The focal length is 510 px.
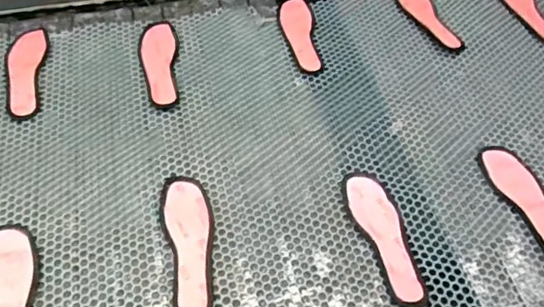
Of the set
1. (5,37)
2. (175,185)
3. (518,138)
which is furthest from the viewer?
(5,37)

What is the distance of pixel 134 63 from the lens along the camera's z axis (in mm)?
1033

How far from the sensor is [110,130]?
942 mm

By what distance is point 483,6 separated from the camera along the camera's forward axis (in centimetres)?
114.8

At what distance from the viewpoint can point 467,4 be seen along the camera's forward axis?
1.158m

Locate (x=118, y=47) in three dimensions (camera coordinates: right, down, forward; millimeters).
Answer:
(-322, -221, 1057)

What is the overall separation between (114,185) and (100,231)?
8.9 centimetres

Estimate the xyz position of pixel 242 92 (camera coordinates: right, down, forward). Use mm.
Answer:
(-59, -119, 1000)

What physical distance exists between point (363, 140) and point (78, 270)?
0.539 meters

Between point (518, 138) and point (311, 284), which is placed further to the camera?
point (518, 138)

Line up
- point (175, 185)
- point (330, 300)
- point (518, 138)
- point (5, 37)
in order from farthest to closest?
point (5, 37) → point (518, 138) → point (175, 185) → point (330, 300)

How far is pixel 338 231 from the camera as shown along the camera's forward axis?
83.6cm

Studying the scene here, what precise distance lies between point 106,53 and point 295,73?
39.5cm

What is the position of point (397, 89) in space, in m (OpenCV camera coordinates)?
(0.249, -0.126, 1.021)

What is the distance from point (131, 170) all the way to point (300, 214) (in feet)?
1.012

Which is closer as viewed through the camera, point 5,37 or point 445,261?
point 445,261

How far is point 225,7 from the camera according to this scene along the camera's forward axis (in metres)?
1.147

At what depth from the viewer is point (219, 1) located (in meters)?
1.160

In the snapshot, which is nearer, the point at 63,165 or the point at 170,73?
the point at 63,165

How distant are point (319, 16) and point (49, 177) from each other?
0.660 meters

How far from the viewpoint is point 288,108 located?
98.0 centimetres

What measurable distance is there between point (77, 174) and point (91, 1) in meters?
0.438

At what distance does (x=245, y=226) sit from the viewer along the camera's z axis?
2.733ft
